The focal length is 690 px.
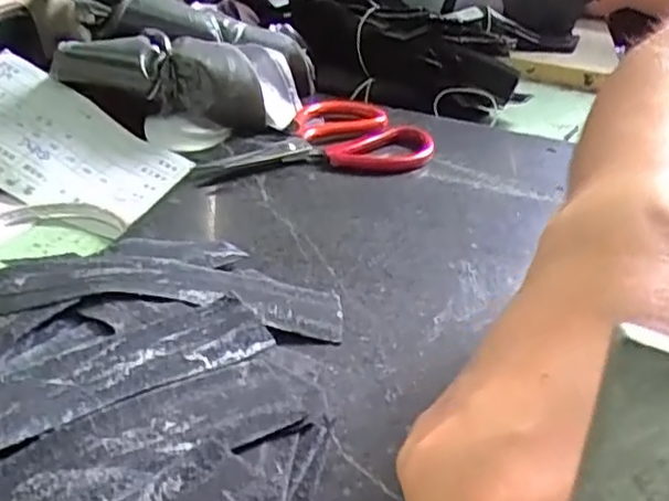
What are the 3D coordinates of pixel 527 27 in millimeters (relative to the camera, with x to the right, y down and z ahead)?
(251, -291, 898)

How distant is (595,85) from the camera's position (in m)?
0.822

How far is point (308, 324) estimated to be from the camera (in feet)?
1.058

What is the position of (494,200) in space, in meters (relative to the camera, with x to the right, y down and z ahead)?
(0.110, -0.035, 0.475)

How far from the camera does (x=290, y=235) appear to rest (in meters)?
0.401

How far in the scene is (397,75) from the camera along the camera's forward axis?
635 millimetres

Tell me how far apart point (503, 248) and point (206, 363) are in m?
0.214

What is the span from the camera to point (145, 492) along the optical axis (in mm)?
221

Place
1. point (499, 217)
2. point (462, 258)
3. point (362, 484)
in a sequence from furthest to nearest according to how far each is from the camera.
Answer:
point (499, 217)
point (462, 258)
point (362, 484)

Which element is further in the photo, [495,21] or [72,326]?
[495,21]

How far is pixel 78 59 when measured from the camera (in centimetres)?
47.6

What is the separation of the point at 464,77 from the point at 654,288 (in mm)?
506

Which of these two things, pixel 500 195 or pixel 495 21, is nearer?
pixel 500 195

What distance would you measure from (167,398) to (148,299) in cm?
6.2

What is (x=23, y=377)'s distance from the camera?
249 mm

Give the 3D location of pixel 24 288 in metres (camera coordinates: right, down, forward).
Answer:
(-0.134, 0.017, 0.299)

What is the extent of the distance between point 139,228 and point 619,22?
85.6 cm

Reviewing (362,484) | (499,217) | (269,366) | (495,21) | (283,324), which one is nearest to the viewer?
(362,484)

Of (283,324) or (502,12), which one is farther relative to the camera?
(502,12)

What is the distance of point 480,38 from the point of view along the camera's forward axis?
2.140ft

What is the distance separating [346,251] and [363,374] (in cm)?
10.5

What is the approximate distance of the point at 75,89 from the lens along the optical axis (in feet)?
1.614

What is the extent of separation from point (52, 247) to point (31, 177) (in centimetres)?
6.7
